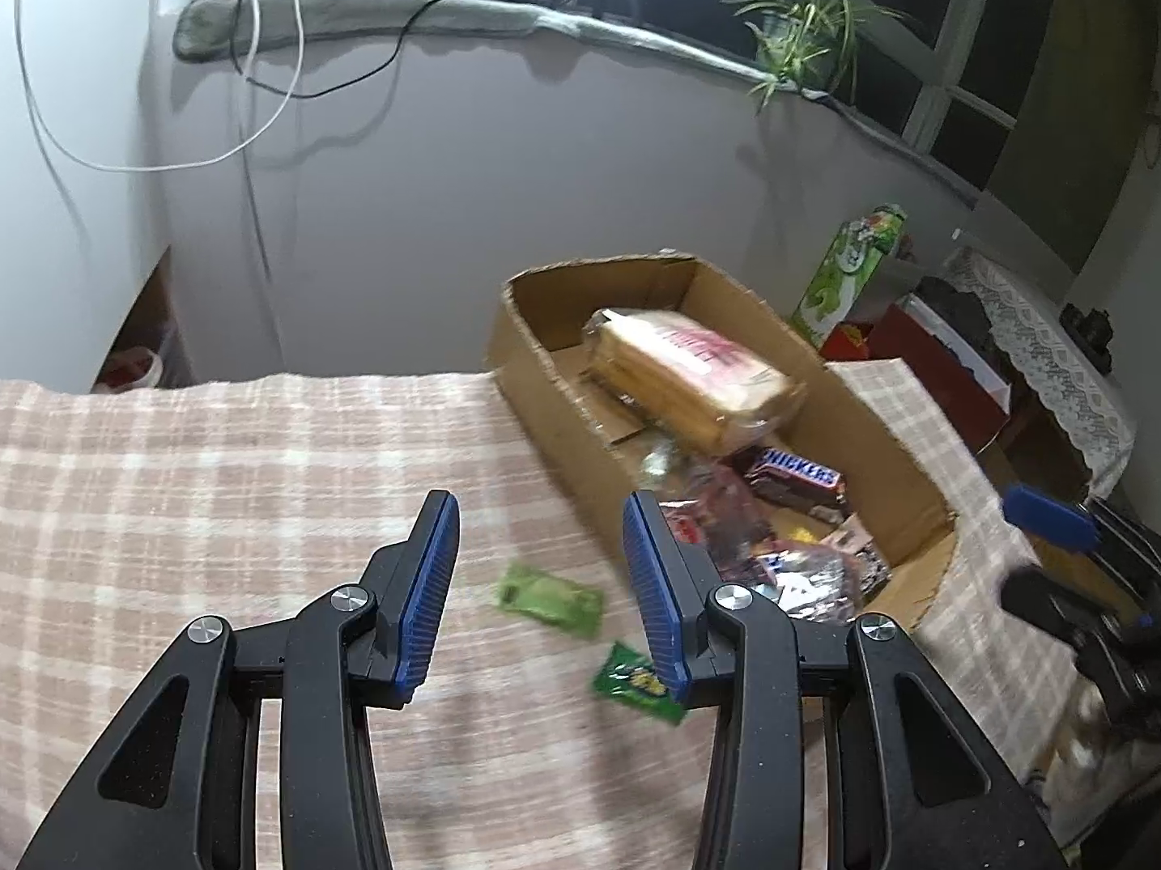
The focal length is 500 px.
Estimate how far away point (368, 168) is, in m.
0.537
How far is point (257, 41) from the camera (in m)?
0.371
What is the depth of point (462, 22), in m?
0.439
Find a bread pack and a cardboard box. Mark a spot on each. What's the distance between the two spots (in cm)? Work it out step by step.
Bread pack: pixel (693, 371), depth ≈ 24.4 cm
Cardboard box: pixel (899, 477), depth ≈ 23.1 cm
Difference in the image plane ≈ 14.5 cm
Depth difference = 24.4 − 23.1 = 1.3 cm
Straight-line distance = √(difference in the image plane² + depth difference²) = √(14.5² + 1.3²) = 14.6 cm
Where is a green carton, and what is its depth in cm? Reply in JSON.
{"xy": [847, 274], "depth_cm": 77.9}
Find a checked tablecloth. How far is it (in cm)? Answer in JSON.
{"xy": [187, 485], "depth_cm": 18.9}
